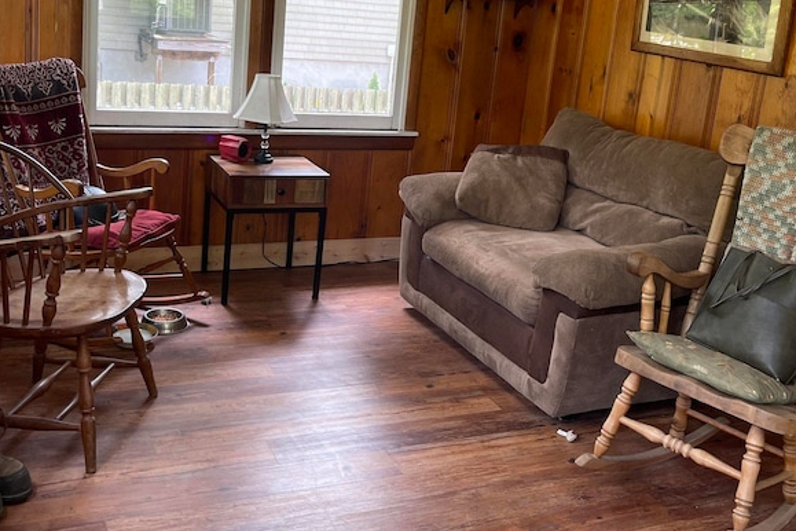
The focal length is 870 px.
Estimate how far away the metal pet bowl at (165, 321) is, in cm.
362.7
